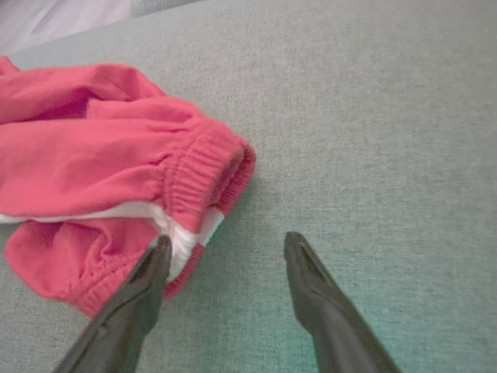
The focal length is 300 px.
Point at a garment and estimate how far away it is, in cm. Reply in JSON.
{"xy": [78, 159], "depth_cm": 14.4}
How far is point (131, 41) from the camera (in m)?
0.307
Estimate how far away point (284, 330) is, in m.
0.139
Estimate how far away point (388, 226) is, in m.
0.145
